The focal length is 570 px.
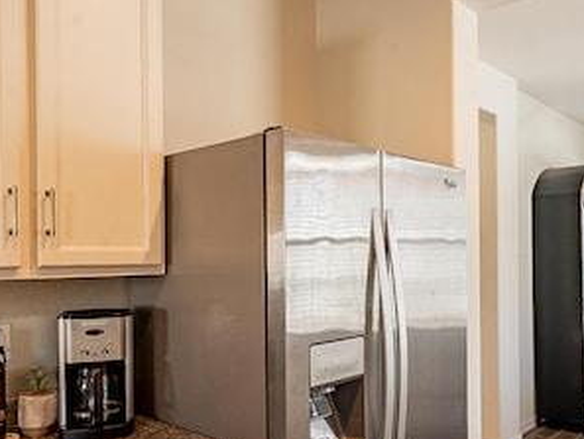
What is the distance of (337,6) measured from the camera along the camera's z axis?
2880 millimetres

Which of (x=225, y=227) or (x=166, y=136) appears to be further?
(x=166, y=136)

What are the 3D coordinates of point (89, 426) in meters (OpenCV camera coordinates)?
(-0.61, 0.64, 1.86)

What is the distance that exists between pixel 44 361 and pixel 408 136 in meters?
1.65

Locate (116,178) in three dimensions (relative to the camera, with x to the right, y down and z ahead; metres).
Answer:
(-0.53, -0.12, 1.93)

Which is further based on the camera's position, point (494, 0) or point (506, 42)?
point (506, 42)

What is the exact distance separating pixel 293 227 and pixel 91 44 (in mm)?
870

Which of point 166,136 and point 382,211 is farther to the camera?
point 166,136

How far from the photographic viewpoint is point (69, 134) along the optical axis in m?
1.85

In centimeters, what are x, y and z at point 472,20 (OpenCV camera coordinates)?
(81, -88, 250)

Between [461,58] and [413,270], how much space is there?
1021mm

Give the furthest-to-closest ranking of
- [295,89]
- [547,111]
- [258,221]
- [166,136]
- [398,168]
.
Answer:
[547,111] → [295,89] → [166,136] → [398,168] → [258,221]

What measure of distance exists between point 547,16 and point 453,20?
1.29 metres

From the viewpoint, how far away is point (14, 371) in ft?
6.67

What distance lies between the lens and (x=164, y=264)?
2011mm

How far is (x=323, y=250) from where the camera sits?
1683 millimetres

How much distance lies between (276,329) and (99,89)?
0.94 meters

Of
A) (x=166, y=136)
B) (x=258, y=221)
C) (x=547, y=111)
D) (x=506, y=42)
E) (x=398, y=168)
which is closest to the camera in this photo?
(x=258, y=221)

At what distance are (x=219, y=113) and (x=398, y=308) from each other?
3.92ft

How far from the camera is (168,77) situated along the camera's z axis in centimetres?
239

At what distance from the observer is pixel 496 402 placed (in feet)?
13.1

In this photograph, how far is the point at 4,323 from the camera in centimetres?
202

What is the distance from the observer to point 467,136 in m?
2.42
